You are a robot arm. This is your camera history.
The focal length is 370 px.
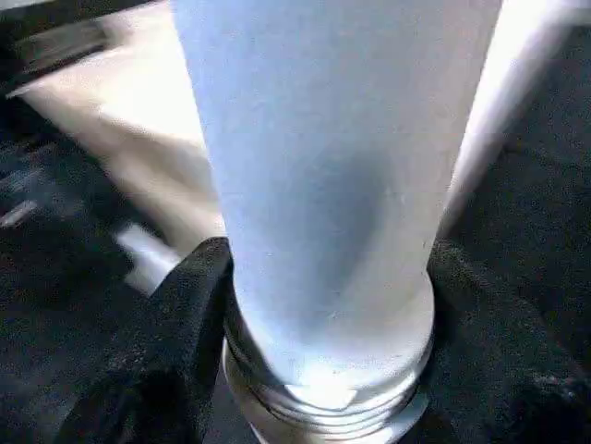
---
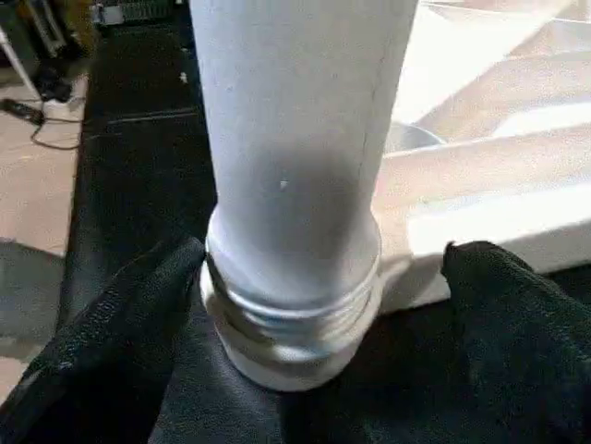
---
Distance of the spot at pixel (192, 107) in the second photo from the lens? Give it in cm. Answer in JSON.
{"value_cm": 28.9}

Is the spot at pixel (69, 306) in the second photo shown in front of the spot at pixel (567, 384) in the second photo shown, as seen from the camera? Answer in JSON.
{"value": false}

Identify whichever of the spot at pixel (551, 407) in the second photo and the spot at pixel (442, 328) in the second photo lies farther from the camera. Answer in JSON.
{"value": "spot at pixel (442, 328) in the second photo"}

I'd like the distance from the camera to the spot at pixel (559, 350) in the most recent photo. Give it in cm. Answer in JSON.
{"value_cm": 6.0}

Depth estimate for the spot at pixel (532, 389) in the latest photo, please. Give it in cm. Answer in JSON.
{"value_cm": 6.3}

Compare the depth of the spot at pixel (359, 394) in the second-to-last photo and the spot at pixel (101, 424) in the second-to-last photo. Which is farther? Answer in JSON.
{"value": "spot at pixel (359, 394) in the second-to-last photo"}

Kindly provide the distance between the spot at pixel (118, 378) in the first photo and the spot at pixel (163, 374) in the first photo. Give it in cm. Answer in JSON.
{"value_cm": 0.7}

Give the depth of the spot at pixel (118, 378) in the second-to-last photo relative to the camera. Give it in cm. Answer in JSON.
{"value_cm": 6.0}

